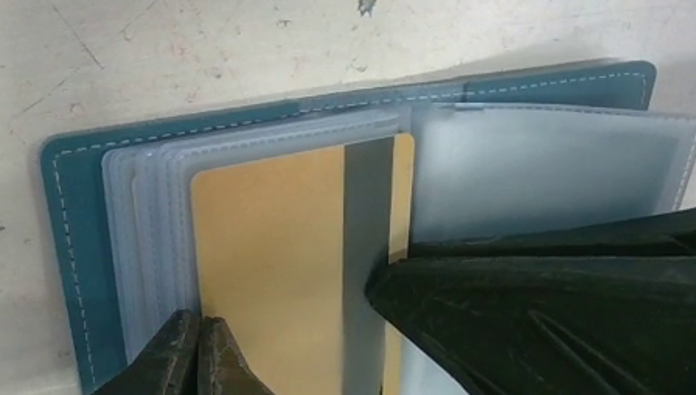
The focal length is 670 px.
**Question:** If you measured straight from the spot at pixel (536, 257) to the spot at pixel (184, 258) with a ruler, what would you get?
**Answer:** From the spot at pixel (536, 257) to the spot at pixel (184, 258) it is 0.078 m.

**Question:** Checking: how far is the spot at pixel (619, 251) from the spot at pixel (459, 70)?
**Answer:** The Euclidean distance from the spot at pixel (619, 251) to the spot at pixel (459, 70) measures 0.056 m.

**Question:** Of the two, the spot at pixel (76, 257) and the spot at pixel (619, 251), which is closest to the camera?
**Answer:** For the spot at pixel (76, 257) versus the spot at pixel (619, 251), closer to the camera is the spot at pixel (76, 257).

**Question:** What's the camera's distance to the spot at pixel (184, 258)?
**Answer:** The camera sees the spot at pixel (184, 258) at a depth of 0.141 m.

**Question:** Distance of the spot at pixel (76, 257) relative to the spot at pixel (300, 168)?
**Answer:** Going straight from the spot at pixel (300, 168) to the spot at pixel (76, 257) covers 0.053 m.

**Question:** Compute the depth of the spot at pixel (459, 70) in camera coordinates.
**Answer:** The spot at pixel (459, 70) is at a depth of 0.177 m.

